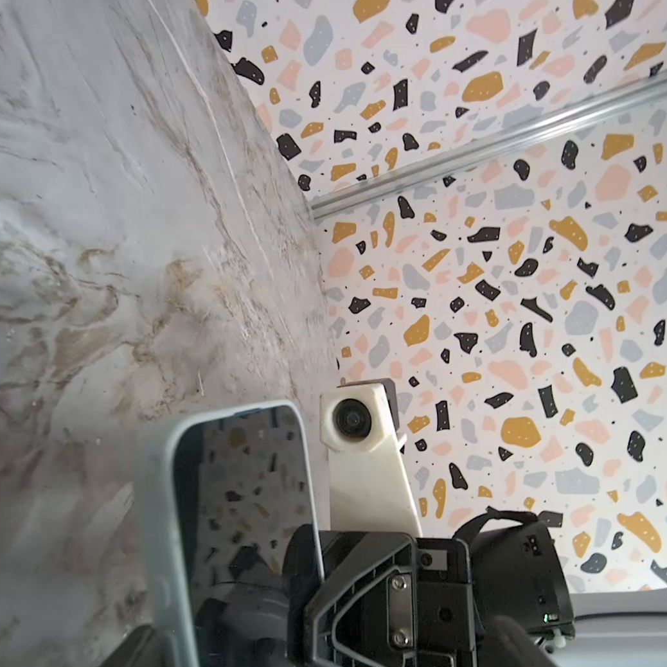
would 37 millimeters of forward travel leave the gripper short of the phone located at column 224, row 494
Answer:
no
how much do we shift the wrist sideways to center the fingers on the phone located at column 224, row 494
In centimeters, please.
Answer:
left by 2.5 centimeters
